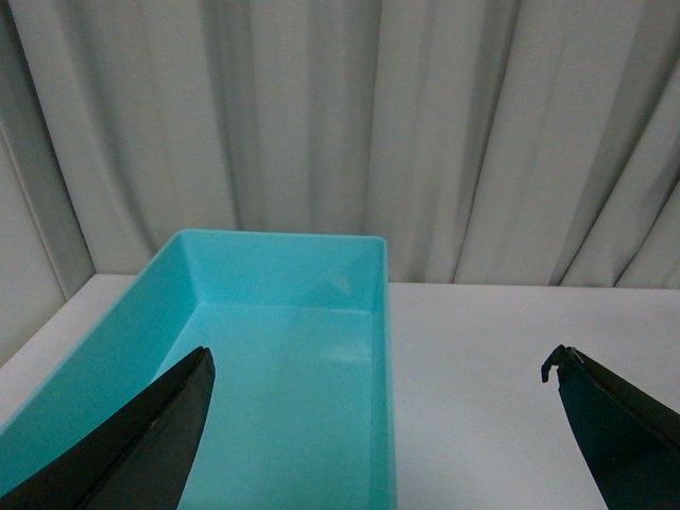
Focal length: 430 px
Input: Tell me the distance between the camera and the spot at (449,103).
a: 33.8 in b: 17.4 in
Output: b
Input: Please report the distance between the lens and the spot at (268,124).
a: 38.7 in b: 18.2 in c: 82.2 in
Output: b
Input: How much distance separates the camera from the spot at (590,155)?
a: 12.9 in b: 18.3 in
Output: b
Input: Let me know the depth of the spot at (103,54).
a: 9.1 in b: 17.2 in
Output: b
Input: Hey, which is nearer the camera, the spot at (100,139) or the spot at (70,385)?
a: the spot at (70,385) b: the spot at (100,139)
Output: a
